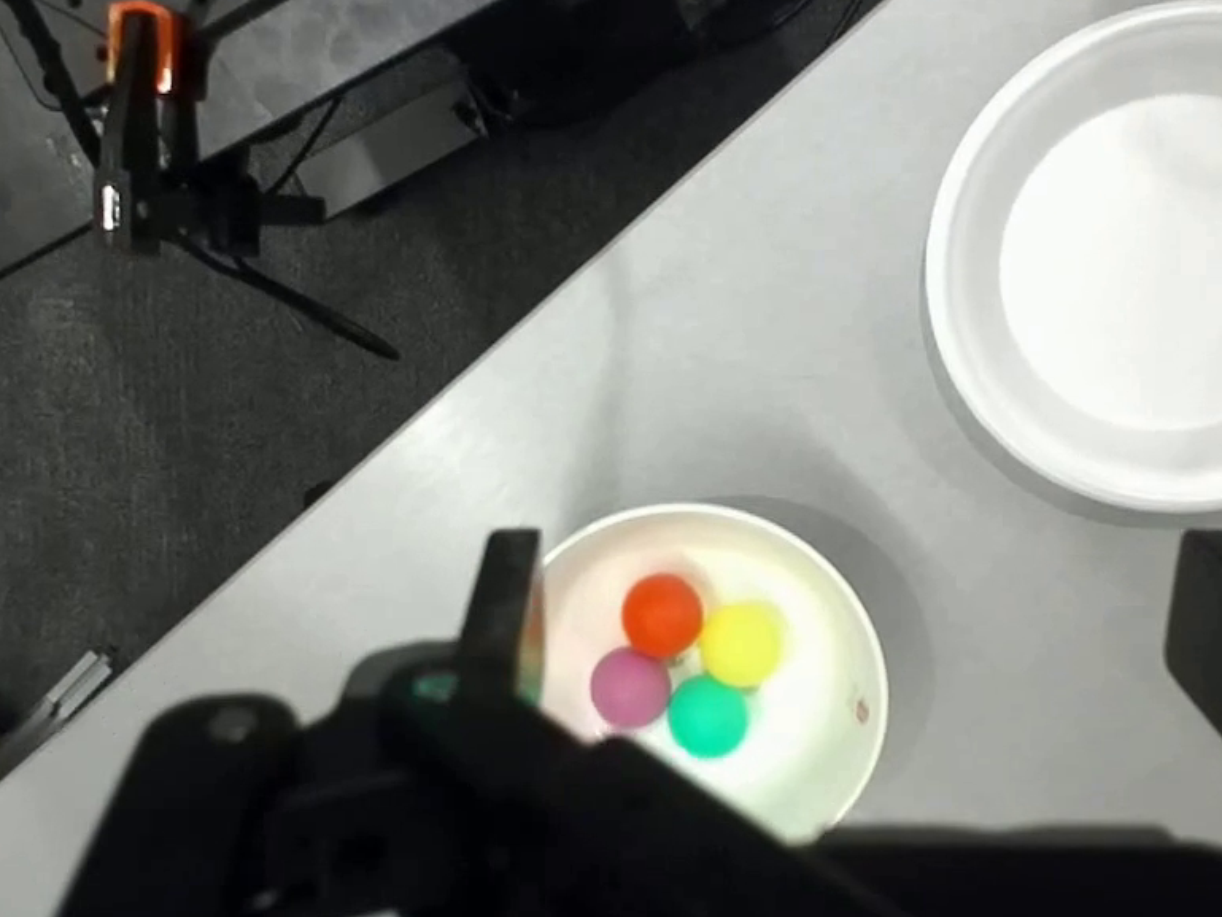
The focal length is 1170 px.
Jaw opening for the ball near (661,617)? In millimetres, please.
approximately 40 millimetres
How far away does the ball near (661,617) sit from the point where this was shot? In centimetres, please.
approximately 54.4 centimetres
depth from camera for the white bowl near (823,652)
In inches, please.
approximately 21.5 inches
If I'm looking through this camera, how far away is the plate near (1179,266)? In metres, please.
approximately 0.529 metres
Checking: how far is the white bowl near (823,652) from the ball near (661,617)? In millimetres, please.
approximately 78 millimetres
